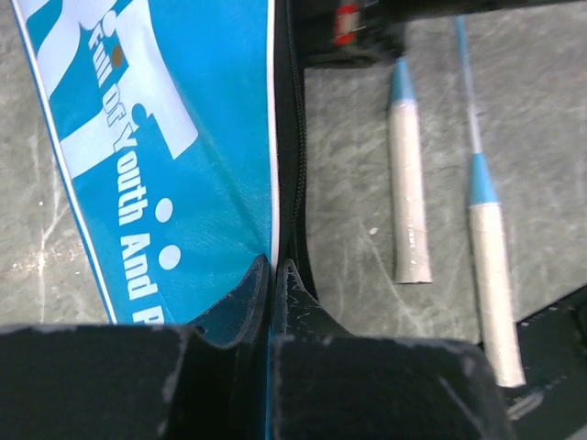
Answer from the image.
[request] how far away is pixel (214, 137) from the camera in this shot
Measure in millimeters.
[reply] 176 millimetres
[request] What depth does the camera see pixel (572, 374) at (millimeters)?
[reply] 346 millimetres
[request] I wonder if pixel (177, 236) is further away from the camera than pixel (475, 29). Yes or no?
[reply] No
[request] For this image, is pixel (127, 104) less than 100 millimetres away from the camera? Yes or no?
[reply] No
[request] Depth to pixel (305, 78), please. Measure in millimeters.
[reply] 319 millimetres
